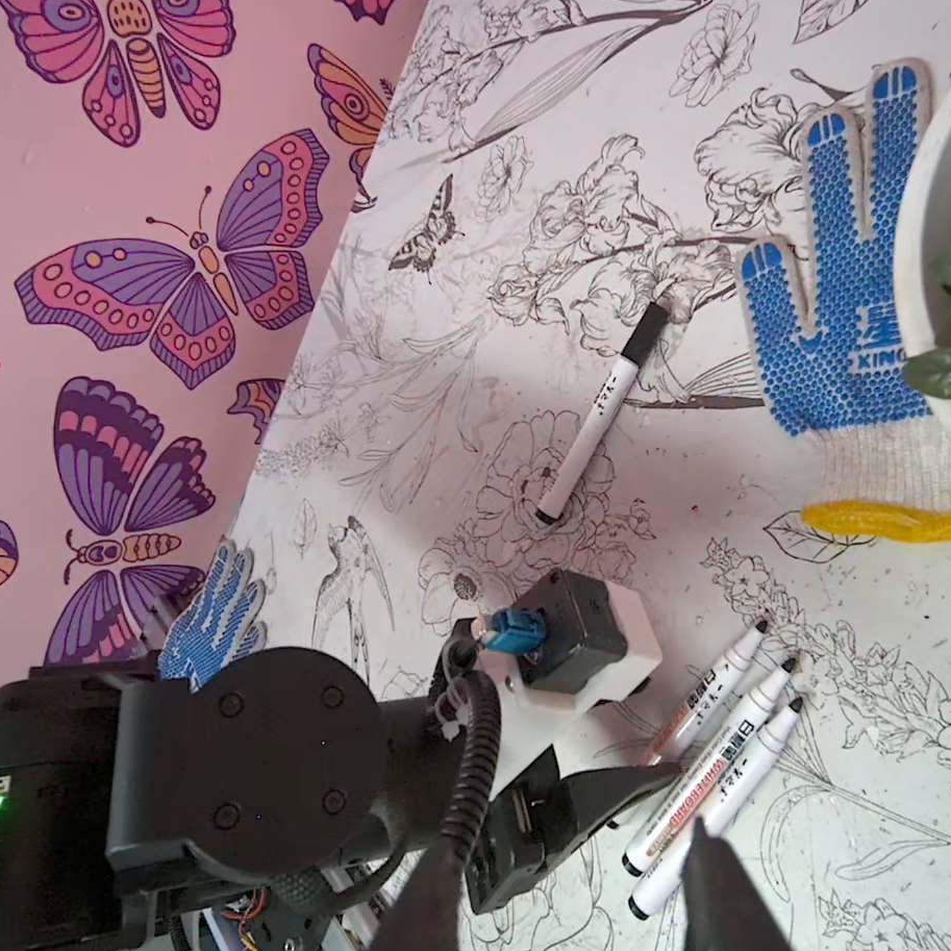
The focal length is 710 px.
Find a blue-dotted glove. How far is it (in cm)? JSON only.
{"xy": [903, 486], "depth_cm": 30.0}
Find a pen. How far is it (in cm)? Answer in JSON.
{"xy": [653, 322], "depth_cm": 40.6}
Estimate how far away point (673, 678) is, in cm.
36.0
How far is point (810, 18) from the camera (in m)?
0.394
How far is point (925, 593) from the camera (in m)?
0.297
